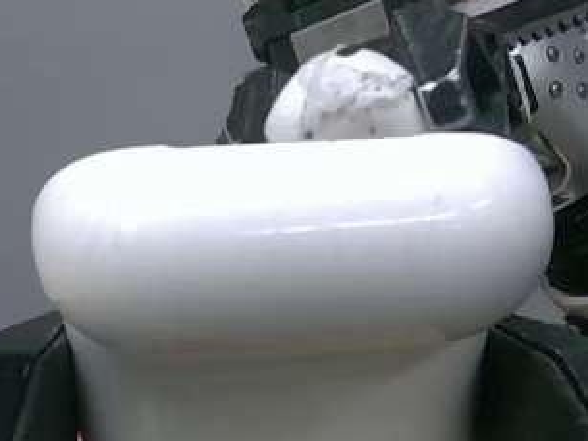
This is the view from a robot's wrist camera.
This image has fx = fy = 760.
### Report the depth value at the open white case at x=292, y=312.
Roughly 7.2cm.

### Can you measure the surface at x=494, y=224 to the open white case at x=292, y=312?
Roughly 2.1cm.

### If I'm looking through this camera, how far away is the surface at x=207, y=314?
Roughly 7.2cm.

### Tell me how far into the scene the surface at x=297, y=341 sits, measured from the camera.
Roughly 7.5cm.

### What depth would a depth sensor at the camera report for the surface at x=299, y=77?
Roughly 12.7cm.

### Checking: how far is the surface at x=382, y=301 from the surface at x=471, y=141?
Roughly 1.9cm.

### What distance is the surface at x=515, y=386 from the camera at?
Roughly 8.5cm.

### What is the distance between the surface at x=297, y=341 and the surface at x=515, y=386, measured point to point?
Roughly 2.6cm.

